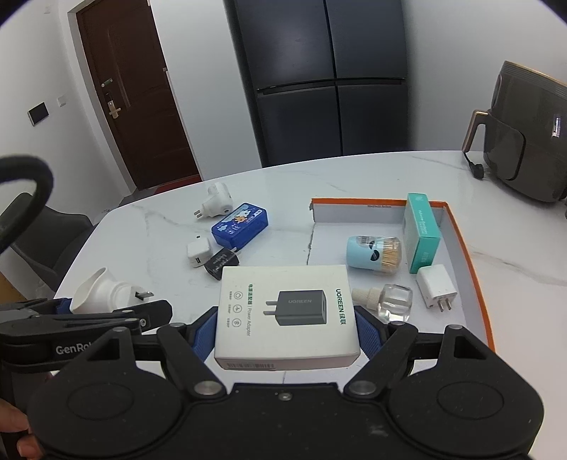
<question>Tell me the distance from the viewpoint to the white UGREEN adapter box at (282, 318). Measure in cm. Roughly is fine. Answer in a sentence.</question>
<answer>The white UGREEN adapter box at (282, 318) lies at roughly 12 cm from the camera.</answer>
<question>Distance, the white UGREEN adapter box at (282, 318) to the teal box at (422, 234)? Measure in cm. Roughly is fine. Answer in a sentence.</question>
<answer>A straight line from the white UGREEN adapter box at (282, 318) to the teal box at (422, 234) would be 25 cm long.</answer>
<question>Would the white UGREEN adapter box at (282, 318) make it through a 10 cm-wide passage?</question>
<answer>Yes</answer>
